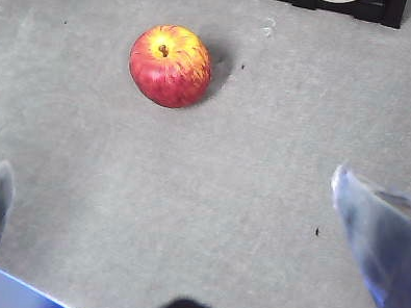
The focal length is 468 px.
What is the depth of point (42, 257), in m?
0.409
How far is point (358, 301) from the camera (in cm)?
33.9
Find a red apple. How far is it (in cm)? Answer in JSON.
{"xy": [170, 65], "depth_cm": 40.0}
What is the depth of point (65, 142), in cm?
45.9
